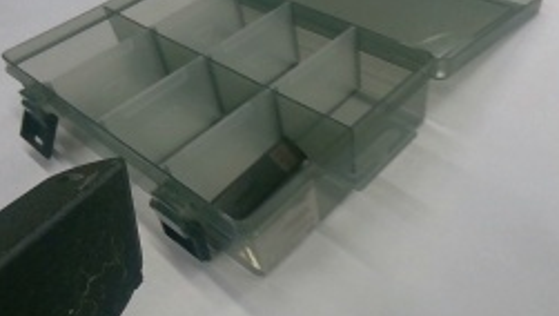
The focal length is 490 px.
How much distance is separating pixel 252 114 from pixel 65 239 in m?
0.159

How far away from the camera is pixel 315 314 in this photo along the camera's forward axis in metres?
0.191

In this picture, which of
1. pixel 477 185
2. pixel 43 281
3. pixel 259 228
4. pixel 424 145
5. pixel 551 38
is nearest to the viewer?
pixel 43 281

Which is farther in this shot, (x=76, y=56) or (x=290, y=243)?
(x=76, y=56)

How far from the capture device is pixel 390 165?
0.240 meters

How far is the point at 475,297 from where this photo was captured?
18.2 cm

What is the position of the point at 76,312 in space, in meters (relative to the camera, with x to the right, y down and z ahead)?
(-0.029, 0.023, 0.074)

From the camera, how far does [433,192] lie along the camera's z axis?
223 millimetres

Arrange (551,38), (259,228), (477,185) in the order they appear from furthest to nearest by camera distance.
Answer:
(551,38) → (477,185) → (259,228)

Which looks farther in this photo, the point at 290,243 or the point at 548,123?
the point at 548,123

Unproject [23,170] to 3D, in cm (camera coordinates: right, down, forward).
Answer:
(-13.6, 0.7, 27.9)

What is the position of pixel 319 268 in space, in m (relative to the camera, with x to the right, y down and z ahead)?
(0.018, 0.047, 0.206)

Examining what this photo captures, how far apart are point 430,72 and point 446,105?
43 millimetres

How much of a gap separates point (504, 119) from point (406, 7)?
0.408 ft

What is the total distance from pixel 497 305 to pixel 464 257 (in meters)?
0.025

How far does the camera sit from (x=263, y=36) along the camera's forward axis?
0.920ft

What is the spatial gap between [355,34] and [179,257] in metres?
0.142

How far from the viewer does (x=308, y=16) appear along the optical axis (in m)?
0.277

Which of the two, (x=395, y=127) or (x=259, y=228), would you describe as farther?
(x=395, y=127)

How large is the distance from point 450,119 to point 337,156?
9.3 centimetres

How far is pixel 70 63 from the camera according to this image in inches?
12.11

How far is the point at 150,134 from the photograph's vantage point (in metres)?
0.252

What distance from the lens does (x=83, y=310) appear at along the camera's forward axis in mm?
76
